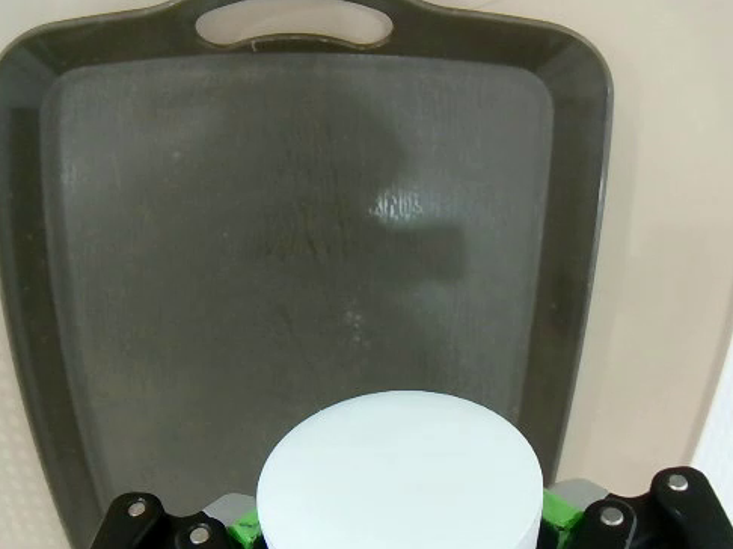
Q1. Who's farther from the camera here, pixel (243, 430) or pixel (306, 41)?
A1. pixel (243, 430)

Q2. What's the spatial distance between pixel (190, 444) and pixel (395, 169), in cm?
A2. 18.4

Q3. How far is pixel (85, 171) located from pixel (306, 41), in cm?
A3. 12.1

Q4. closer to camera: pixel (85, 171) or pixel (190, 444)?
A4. pixel (85, 171)

